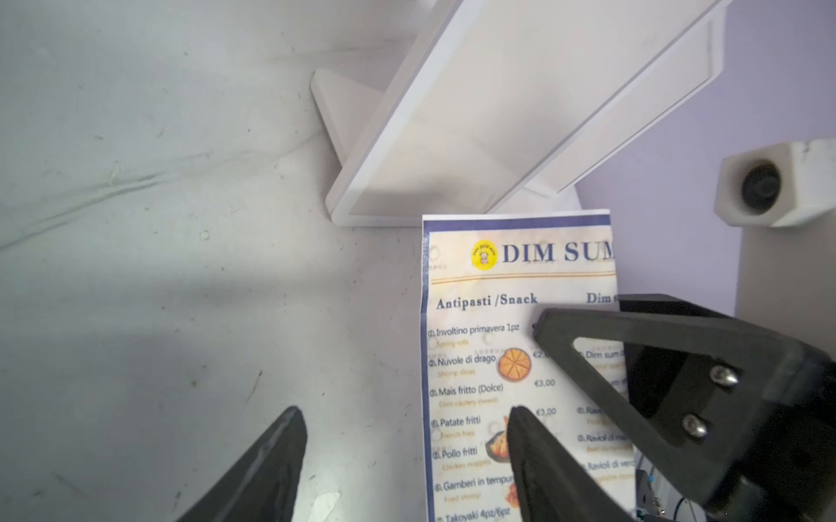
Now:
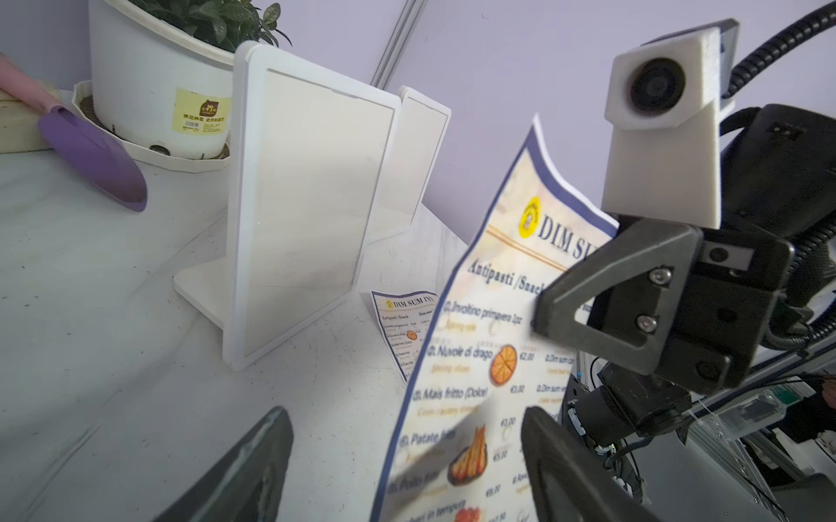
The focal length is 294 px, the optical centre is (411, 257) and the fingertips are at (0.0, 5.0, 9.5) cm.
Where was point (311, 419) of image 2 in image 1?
[383, 336]
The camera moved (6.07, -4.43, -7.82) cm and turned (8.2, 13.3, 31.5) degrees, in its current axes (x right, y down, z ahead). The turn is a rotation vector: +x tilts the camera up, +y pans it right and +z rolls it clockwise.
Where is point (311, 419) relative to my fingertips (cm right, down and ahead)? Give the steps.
In image 1: (383, 336)
Lens distortion: small
Corrected for the turn = (383, 336) rotated by (-8.2, -13.3, -31.5) degrees = (374, 407)
Disparity in x = 374 - 311 = 63 px
Pixels from centre = 374 - 411 = -37 px
Depth = (focal length * move right - pixels from centre * move ahead) / disparity = (294 * 6.07 - (-37) * (-7.82)) / 63 = (1784.58 - 289.34) / 63 = 1495.24 / 63 = 23.7 cm
Right of the camera ~ -8.1 cm
Down from the camera ~ 12.3 cm
From the fingertips = (right, down, depth) - fingertips = (-8.1, 12.3, 23.7) - (0.0, 5.0, 9.5) = (-8.1, 7.3, 14.2) cm
Would the fingertips close on that exact spot? no
